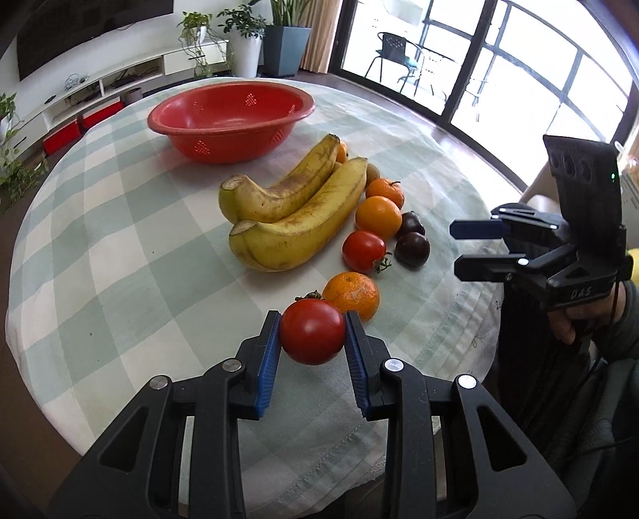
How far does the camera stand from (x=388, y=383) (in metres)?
0.071

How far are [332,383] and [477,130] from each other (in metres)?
2.603

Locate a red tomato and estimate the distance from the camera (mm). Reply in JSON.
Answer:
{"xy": [312, 337], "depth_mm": 101}

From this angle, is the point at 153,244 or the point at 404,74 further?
the point at 404,74

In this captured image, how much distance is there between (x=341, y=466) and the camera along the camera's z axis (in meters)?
0.104

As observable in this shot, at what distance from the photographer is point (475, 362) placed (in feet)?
0.499

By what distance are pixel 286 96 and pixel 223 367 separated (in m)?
0.324

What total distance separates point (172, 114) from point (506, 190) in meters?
2.035

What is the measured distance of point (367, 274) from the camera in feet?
0.628

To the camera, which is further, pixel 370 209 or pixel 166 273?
pixel 370 209

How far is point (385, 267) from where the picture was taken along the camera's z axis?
0.184 m

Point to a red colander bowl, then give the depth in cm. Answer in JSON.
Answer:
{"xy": [232, 120], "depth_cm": 30.3}

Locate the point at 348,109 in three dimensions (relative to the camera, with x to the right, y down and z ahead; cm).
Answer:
(6.8, -27.3, 39.9)

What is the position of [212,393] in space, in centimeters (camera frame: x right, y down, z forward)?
(-3.0, 4.2, 6.2)

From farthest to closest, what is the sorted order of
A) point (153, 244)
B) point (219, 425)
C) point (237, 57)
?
point (237, 57) → point (153, 244) → point (219, 425)

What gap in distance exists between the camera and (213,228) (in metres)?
0.196

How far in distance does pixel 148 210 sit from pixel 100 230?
0.180 feet

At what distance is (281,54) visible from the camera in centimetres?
163.2

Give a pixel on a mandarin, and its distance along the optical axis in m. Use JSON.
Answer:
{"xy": [352, 296], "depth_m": 0.146}

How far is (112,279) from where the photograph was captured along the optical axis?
0.148 metres
